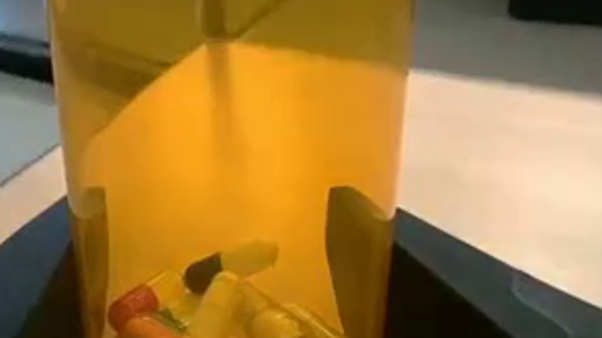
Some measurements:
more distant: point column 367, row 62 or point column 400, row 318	point column 400, row 318
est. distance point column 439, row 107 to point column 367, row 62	16 centimetres
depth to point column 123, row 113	6 centimetres
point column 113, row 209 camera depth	7 centimetres
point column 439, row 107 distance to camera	22 centimetres
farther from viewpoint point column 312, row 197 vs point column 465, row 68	point column 465, row 68
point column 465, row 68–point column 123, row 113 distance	225 centimetres
